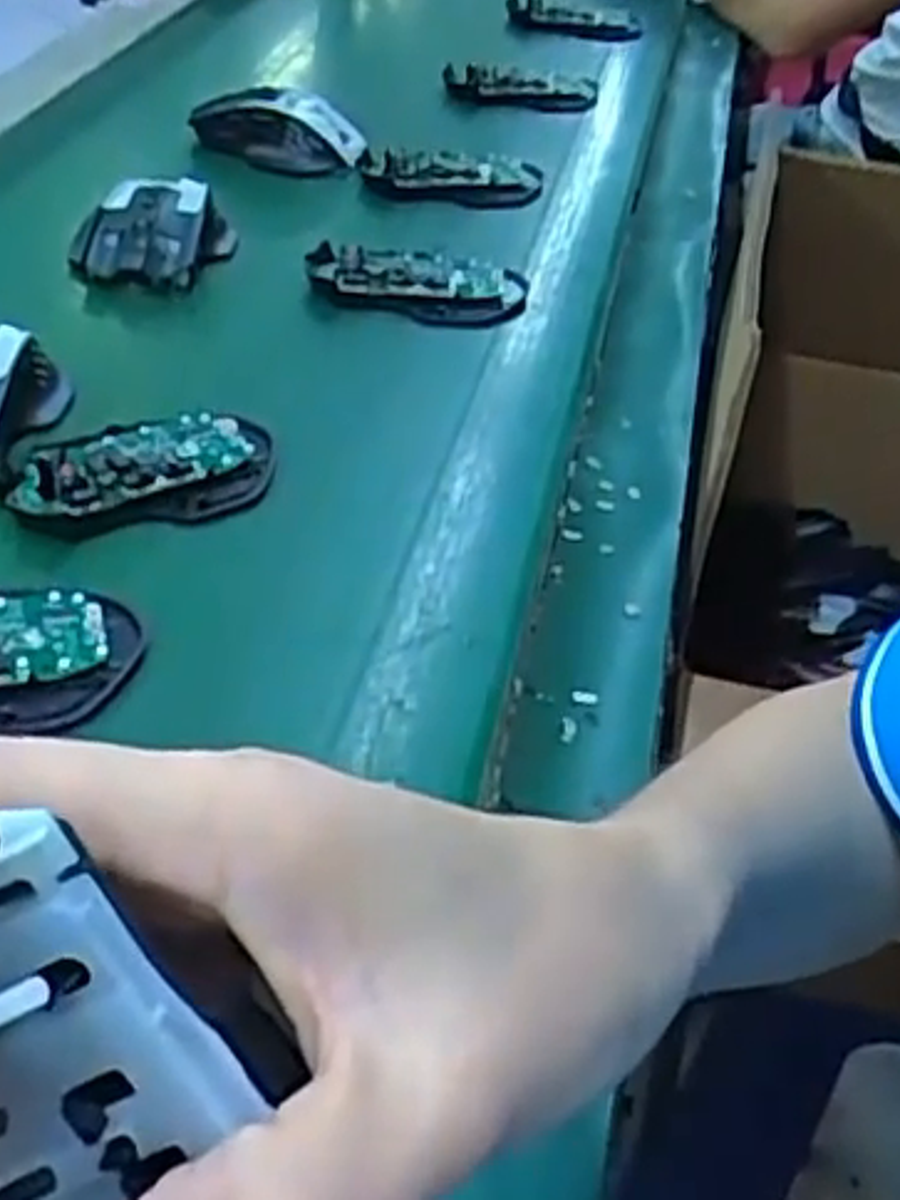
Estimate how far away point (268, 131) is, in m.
0.870
